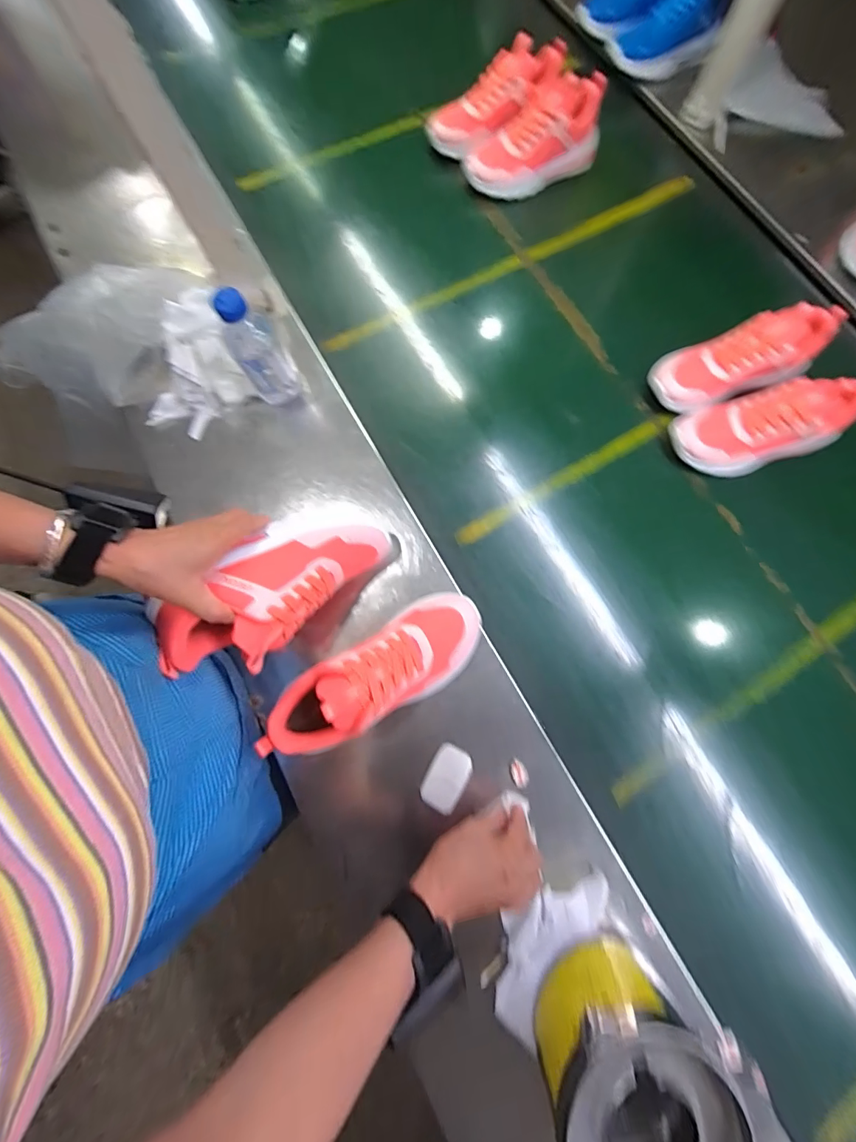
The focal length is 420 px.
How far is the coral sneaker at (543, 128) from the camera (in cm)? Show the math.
Opposite edges: (475, 191), (606, 78)
Actual span parallel to the image plane: about 28.7 cm
Span in pixels = sqrt((606 - 475)^2 + (191 - 78)^2) = 173 px
Depth = focal length * actual span / span in pixels = 420 * 28.7 / 173 = 69.7 cm
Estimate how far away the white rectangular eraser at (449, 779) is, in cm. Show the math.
Opposite edges: (461, 749), (431, 809)
Actual span parallel to the image plane: about 7.4 cm
Span in pixels = sqrt((461 - 431)^2 + (809 - 749)^2) = 67 px
Depth = focal length * actual span / span in pixels = 420 * 7.4 / 67 = 46.4 cm
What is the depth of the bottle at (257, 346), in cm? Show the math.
Opposite edges: (222, 286), (288, 404)
Actual span parallel to the image plane: about 16.3 cm
Span in pixels = sqrt((288 - 222)^2 + (404 - 286)^2) = 135 px
Depth = focal length * actual span / span in pixels = 420 * 16.3 / 135 = 50.7 cm
